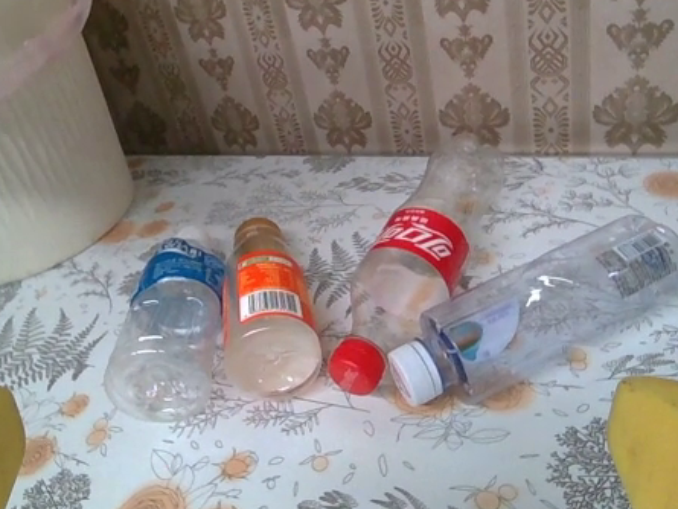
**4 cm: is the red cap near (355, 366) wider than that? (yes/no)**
no

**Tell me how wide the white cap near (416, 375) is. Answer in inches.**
about 1.0 in

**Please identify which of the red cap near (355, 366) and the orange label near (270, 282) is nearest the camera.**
the red cap

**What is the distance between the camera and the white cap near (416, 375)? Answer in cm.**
about 31.5 cm

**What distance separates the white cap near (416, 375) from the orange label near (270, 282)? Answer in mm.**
about 108 mm

